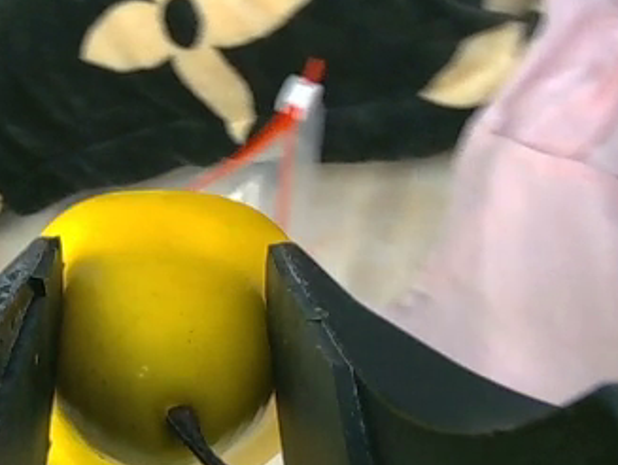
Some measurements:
From where the picture was taken, the yellow fruit near (157,348) is about 12.7 cm away.
Of the two, the surface at (584,339) and the surface at (165,50), the one nearest the camera is the surface at (584,339).
Along the camera's viewing axis, the surface at (27,373) is 10.3 cm out.
